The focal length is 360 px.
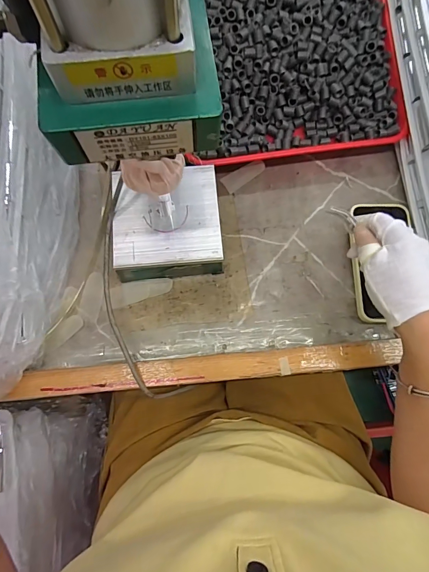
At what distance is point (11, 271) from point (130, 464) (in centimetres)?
27.7

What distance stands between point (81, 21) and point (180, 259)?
0.821 feet

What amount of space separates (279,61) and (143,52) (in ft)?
1.139

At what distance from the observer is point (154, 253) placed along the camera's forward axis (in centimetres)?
39.2

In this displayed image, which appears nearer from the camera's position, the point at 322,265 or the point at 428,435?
the point at 428,435

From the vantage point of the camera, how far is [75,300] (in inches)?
16.68

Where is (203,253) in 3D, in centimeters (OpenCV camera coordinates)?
(-1.2, -3.6, 39.4)

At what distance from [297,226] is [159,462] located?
1.089ft

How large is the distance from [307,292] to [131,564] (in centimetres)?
32.0

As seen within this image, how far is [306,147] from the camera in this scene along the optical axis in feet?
1.561

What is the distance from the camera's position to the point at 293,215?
46.1 centimetres

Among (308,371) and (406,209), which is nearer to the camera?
(308,371)

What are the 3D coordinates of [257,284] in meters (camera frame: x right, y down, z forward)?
(0.053, -0.002, 0.439)

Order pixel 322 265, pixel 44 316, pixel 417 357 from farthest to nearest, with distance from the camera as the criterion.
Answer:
pixel 322 265 > pixel 44 316 > pixel 417 357

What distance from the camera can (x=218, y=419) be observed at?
1.495ft

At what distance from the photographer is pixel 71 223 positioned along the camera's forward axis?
436 mm

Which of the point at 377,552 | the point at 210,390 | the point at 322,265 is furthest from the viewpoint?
the point at 210,390

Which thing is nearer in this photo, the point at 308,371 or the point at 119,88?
the point at 119,88

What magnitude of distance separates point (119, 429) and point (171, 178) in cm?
35.2

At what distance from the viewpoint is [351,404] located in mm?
506

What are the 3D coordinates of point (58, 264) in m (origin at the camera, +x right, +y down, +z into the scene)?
(-0.183, -0.026, 0.419)

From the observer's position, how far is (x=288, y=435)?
421 mm

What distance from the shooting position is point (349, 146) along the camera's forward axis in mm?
469
